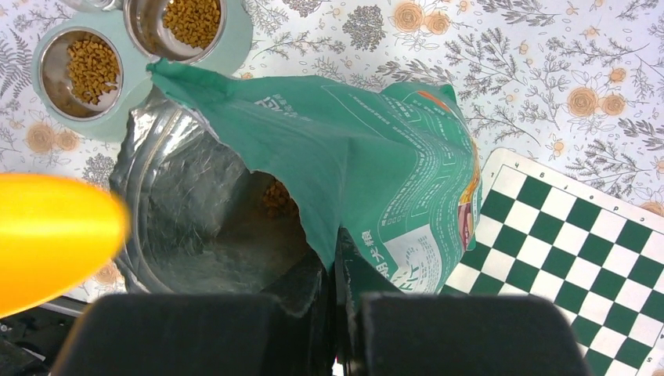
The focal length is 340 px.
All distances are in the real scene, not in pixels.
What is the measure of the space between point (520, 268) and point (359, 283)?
47.2 centimetres

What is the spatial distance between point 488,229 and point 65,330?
0.634 metres

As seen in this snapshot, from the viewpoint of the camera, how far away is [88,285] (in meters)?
0.513

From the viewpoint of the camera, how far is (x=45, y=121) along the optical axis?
0.498m

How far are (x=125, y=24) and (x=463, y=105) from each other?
1.490 ft

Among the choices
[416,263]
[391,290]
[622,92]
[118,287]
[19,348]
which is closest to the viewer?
[391,290]

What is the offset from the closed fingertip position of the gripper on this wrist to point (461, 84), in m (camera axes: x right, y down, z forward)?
(0.174, -0.165, 0.313)

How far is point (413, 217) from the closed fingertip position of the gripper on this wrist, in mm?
44

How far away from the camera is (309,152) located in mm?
126

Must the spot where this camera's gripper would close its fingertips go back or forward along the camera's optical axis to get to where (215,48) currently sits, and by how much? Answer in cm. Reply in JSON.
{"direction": "forward", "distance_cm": 27.6}

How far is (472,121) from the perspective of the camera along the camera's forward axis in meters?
0.464

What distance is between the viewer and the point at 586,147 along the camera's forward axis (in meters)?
0.458

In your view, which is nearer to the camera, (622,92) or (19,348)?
(19,348)

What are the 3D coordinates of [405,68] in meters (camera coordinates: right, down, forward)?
(0.097, -0.170, 0.465)

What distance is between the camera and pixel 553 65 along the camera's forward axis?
1.488ft

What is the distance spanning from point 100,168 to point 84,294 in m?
0.197

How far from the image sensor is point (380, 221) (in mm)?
156

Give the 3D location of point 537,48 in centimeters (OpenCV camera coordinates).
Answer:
(27.3, -19.3, 45.3)

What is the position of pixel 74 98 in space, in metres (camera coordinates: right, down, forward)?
(-0.366, -0.131, 0.470)

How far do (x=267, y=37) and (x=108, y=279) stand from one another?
431mm

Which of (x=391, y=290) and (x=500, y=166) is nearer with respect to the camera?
(x=391, y=290)

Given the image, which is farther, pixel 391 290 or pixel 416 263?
pixel 416 263

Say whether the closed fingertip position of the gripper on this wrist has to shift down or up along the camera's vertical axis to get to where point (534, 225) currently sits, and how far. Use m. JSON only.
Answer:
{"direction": "down", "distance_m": 0.029}

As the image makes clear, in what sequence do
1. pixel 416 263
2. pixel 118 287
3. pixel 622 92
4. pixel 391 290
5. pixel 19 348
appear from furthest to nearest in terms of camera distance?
pixel 118 287
pixel 622 92
pixel 19 348
pixel 416 263
pixel 391 290

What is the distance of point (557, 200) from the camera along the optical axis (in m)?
0.464

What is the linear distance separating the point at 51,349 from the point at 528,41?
782 mm

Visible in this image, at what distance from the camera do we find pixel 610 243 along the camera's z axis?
0.463 m
